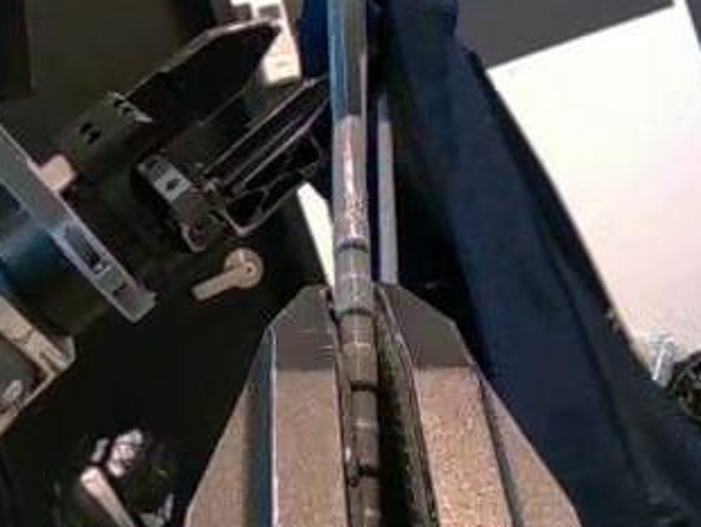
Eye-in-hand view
> Find how much deeper the spot at pixel x=130, y=105 is than the spot at pixel x=313, y=478 in this image. Report lengths in metres.
Roughly 0.225 m.
> Which one's further back, the spot at pixel x=442, y=365 or the spot at pixel x=62, y=301?
The spot at pixel x=62, y=301, I'd say.
> The spot at pixel x=518, y=516 and the spot at pixel x=211, y=519: distance in metres?
Looks like 0.024 m.
> What's nearer the camera in this picture, the spot at pixel x=211, y=519 or the spot at pixel x=677, y=7?
The spot at pixel x=211, y=519, by the look of it.
